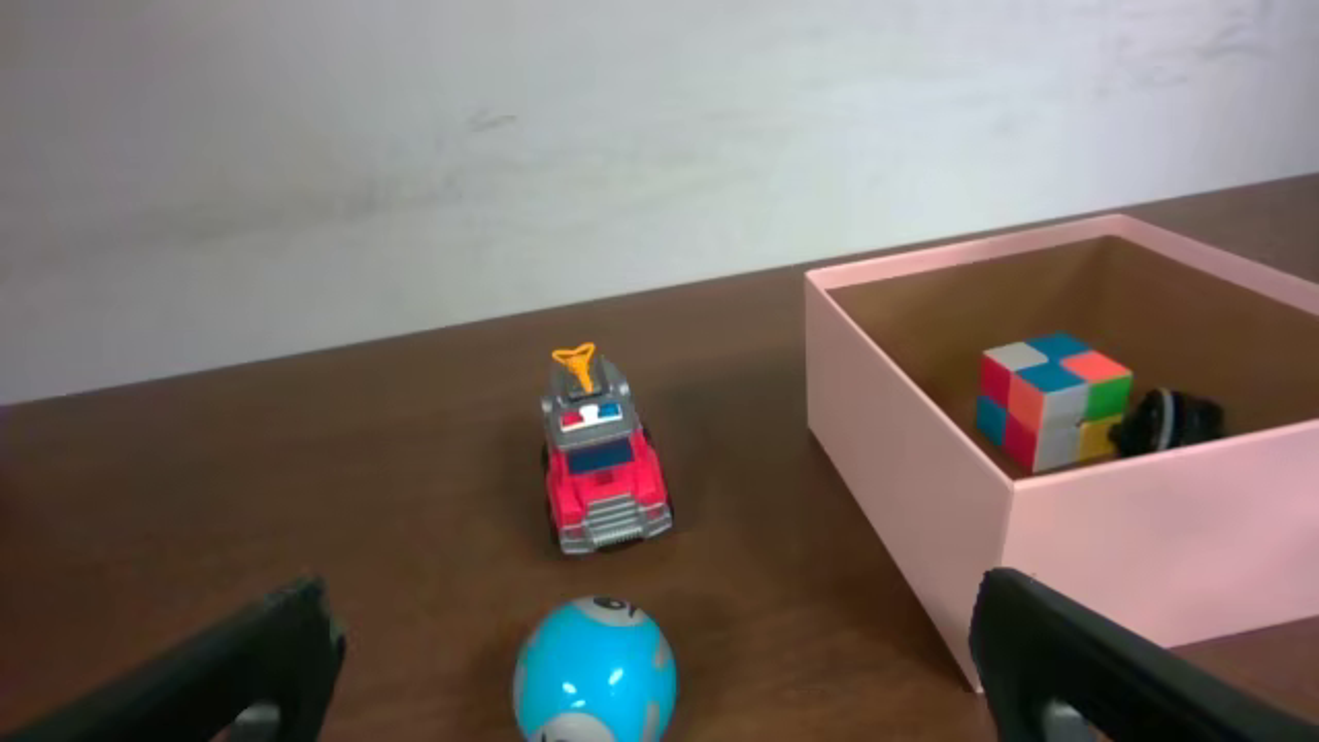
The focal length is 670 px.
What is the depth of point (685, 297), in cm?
61.2
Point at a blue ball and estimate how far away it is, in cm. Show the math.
Position in the image: (598, 672)
Opposite edges: (516, 668), (674, 668)
Apparent span = 674 - 516 = 158 px
Physical span ≈ 5.7 cm
Distance = focal length * physical span / apparent span = 670 * 5.7 / 158 = 24.2 cm
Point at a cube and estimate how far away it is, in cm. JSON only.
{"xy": [1056, 388], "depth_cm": 32.9}
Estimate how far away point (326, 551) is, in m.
0.377
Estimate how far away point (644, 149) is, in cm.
57.7
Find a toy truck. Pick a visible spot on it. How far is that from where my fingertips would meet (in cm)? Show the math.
Where the fingertips would meet: pixel (653, 610), depth ≈ 9.5 cm
Toy truck: pixel (611, 508), depth ≈ 32.7 cm
Ahead = object depth - fingertip depth = 32.7 - 9.5 = 23.2 cm
Right of the fingertips ≈ -2.3 cm
Down from the fingertips ≈ 3.2 cm
Straight-line distance = sqrt(ahead^2 + right^2 + down^2) = sqrt(23.2^2 + (-2.3)^2 + 3.2^2) = 23.5 cm
